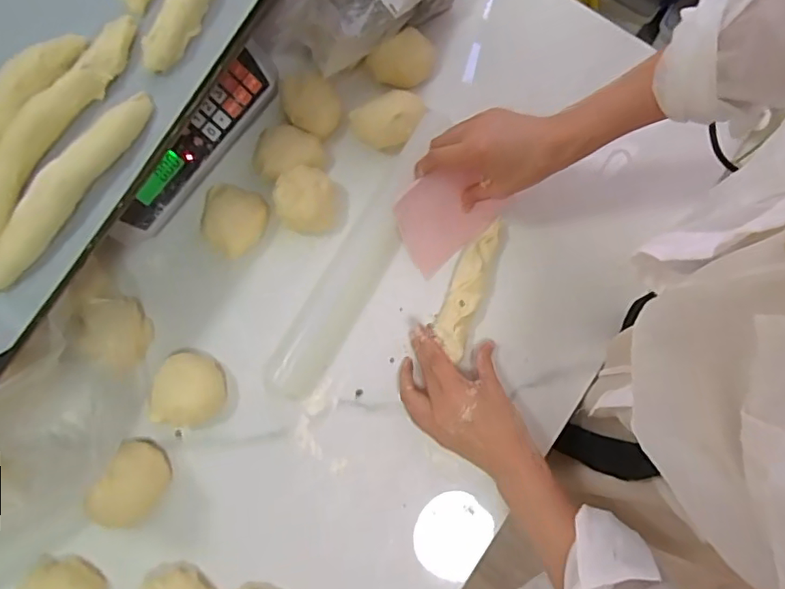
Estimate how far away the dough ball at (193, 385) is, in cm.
51.1
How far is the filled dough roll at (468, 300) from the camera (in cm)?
53.7
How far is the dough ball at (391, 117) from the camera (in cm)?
56.3
